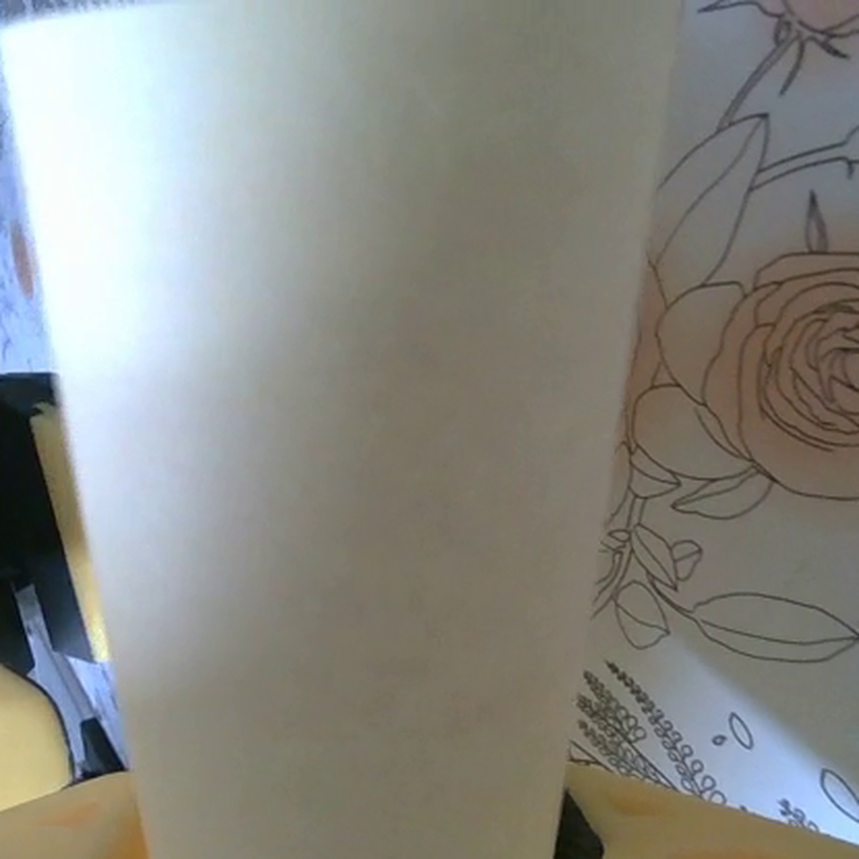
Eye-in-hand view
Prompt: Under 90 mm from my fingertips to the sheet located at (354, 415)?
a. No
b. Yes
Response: b

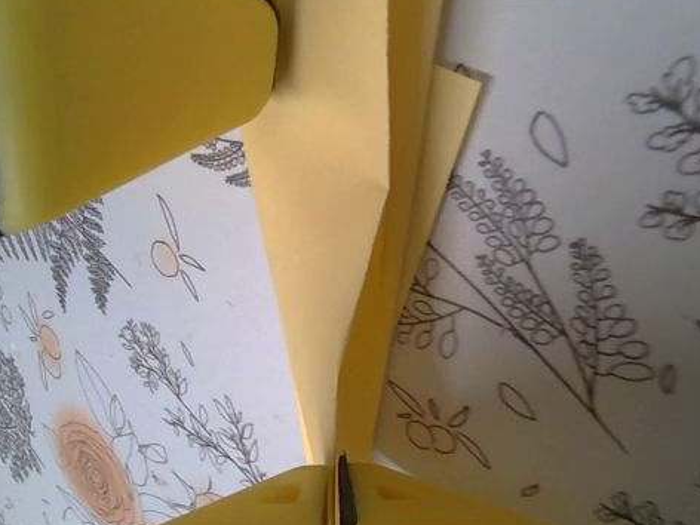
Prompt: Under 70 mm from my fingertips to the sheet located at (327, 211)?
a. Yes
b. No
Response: a

